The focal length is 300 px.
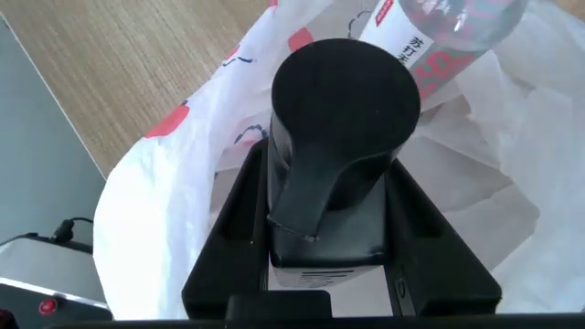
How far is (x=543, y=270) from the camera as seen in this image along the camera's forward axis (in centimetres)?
25.1

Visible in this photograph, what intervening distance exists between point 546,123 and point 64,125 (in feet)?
3.147

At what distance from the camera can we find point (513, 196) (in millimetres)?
276

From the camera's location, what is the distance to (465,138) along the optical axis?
11.06 inches

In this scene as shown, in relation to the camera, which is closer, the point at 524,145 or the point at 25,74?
the point at 524,145

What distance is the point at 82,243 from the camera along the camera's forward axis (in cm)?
69.2

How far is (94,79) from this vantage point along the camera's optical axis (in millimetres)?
256

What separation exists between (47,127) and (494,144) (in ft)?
3.088

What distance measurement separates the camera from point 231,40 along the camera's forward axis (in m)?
0.279

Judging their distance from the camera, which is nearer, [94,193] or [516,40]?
[516,40]

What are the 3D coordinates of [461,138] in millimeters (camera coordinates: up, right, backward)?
(21, 168, -281)

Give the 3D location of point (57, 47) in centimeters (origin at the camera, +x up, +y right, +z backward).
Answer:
(9.9, -20.2, -25.9)

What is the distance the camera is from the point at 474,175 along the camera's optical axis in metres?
0.281

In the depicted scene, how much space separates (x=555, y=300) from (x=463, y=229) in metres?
0.086

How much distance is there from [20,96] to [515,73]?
1037 millimetres

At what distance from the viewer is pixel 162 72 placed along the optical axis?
26.5 cm

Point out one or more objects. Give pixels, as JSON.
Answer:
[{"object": "black container", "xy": [345, 100]}, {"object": "clear bottle", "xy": [439, 41]}, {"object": "bag", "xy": [155, 202]}]

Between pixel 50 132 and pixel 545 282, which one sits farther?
pixel 50 132
